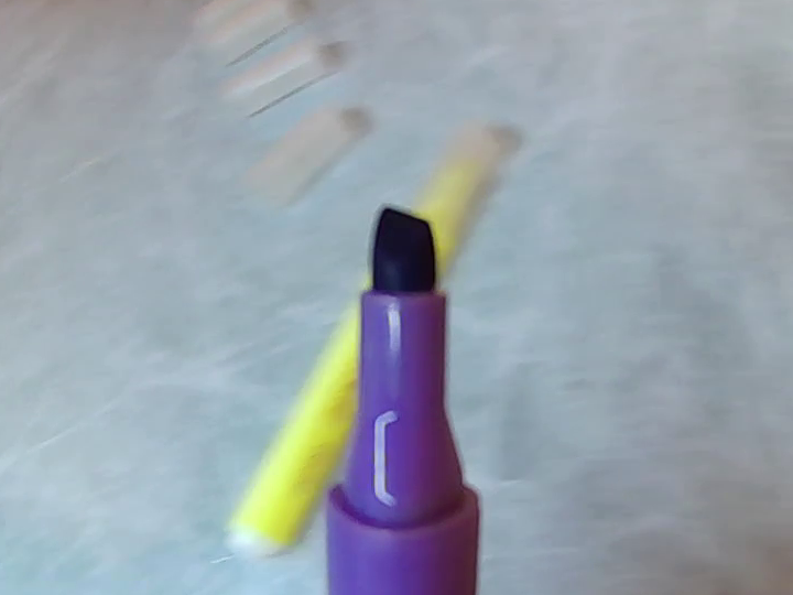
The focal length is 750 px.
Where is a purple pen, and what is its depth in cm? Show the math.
Location: (402, 520)
Opposite edges: (327, 540), (477, 540)
Apparent size = 477 - 327 = 150 px
True size: about 1.3 cm
Depth = focal length * true size / apparent size = 750 * 1.3 / 150 = 6.5 cm
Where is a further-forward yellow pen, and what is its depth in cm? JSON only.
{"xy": [284, 489], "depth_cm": 18.1}
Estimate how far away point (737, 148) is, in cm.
18.4
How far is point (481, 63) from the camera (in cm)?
22.6
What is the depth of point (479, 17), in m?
0.235
